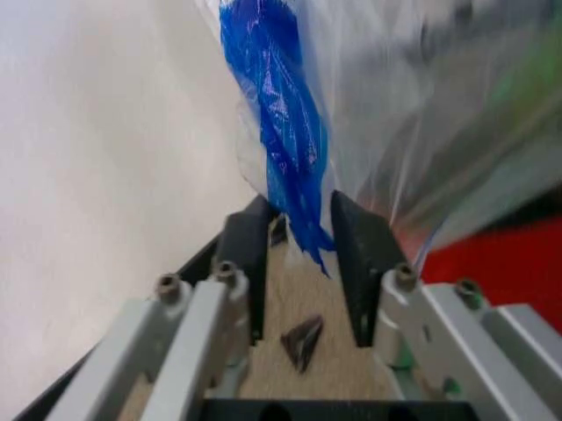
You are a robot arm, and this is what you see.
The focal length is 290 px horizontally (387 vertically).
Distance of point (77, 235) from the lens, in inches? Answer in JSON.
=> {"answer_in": 17.9}
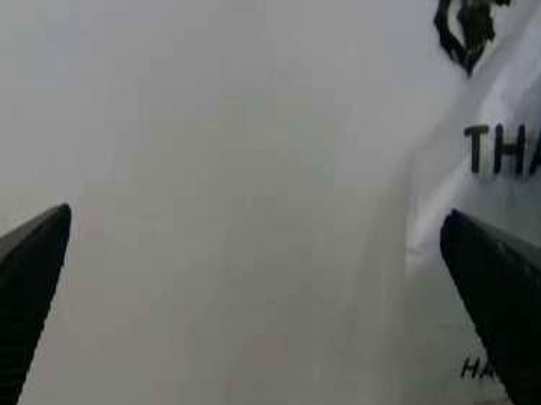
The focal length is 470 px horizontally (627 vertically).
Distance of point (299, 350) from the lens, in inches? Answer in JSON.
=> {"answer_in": 18.7}
